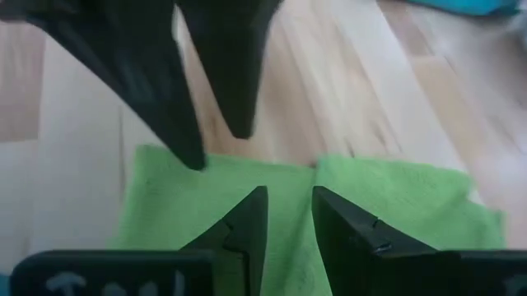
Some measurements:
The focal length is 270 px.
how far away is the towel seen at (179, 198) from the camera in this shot The towel seen at (179, 198) has a depth from the camera of 0.141 m.
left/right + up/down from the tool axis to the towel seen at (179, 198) To center the towel seen at (179, 198) on the tool axis, the gripper moves 0.055 m left and 0.018 m down.
